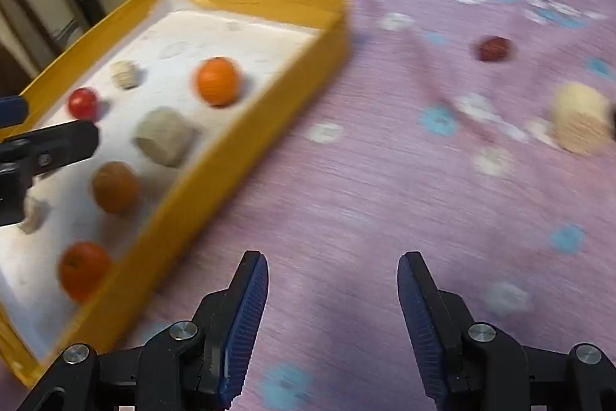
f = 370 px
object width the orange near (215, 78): 3.2 cm
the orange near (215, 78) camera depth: 23.6 cm
